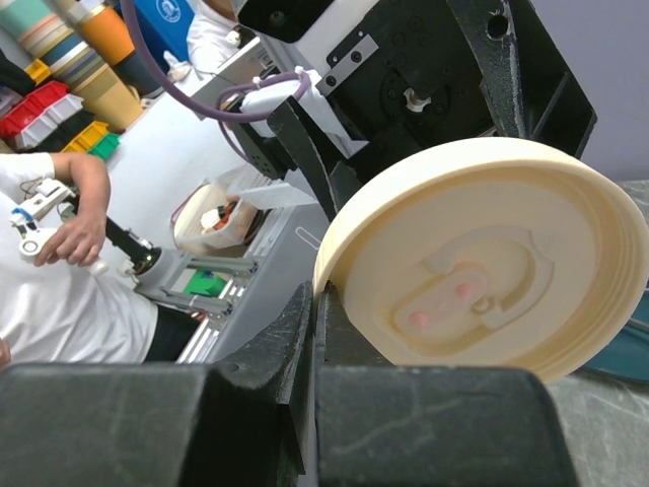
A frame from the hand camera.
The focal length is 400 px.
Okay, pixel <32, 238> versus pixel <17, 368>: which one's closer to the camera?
pixel <17, 368>

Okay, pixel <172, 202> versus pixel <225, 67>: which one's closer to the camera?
pixel <225, 67>

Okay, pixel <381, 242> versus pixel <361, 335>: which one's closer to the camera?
pixel <361, 335>

